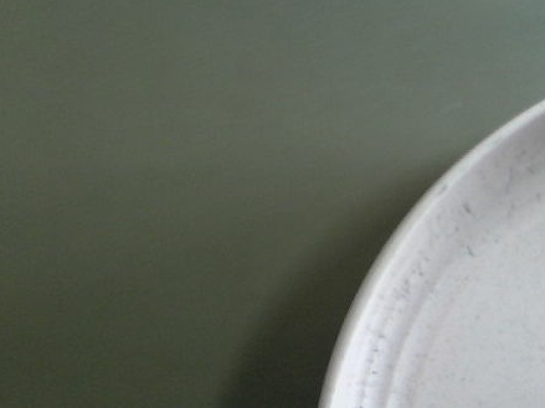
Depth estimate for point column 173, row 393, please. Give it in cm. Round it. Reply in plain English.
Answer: Seen from the camera, point column 173, row 393 lies at a depth of 17 centimeters.
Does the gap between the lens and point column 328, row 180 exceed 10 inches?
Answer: No.
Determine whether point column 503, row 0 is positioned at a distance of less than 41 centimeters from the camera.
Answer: Yes.
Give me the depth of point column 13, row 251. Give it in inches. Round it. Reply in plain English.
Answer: Point column 13, row 251 is at a depth of 6 inches.
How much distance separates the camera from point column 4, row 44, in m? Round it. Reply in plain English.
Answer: Seen from the camera, point column 4, row 44 lies at a depth of 0.15 meters.
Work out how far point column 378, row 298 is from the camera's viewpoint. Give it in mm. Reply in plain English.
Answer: The z-distance from the camera to point column 378, row 298 is 151 millimeters.
